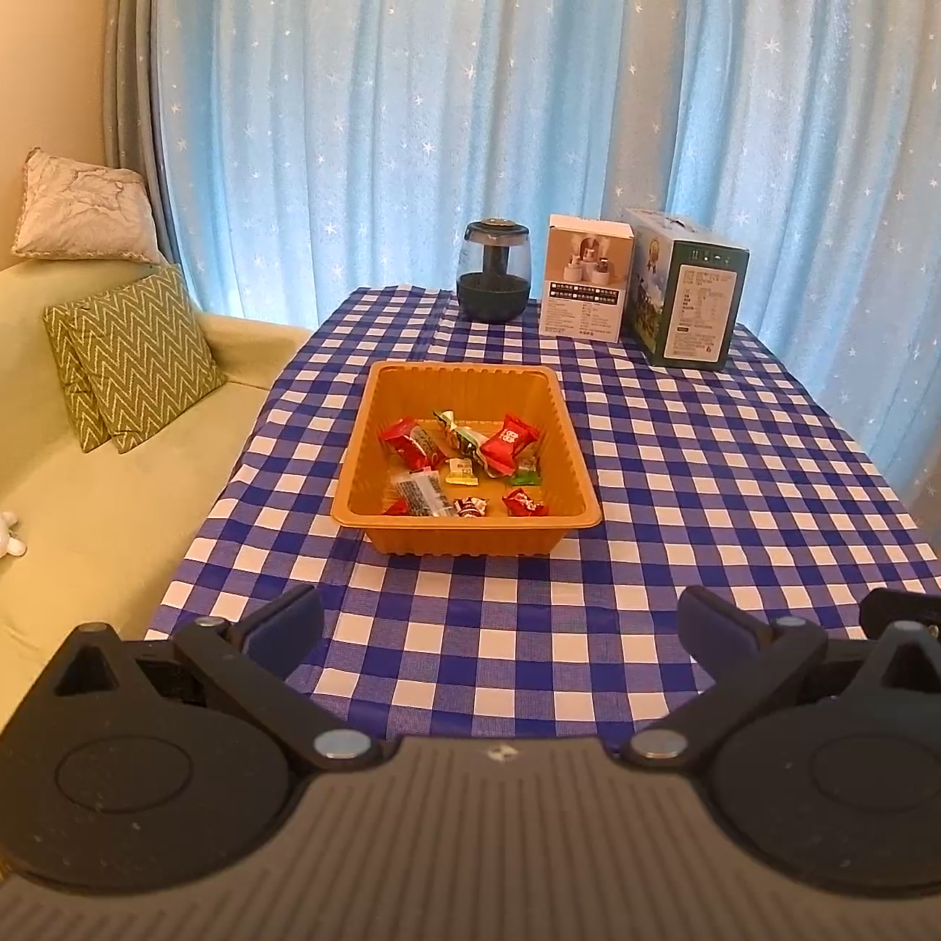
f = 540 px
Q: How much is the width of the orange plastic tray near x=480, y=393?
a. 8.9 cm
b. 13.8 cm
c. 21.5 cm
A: c.
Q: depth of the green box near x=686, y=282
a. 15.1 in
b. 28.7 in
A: b.
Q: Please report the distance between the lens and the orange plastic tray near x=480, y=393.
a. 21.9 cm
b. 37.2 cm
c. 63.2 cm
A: c.
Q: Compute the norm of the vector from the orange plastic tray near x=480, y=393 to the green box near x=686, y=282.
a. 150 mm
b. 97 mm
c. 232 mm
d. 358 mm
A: d.
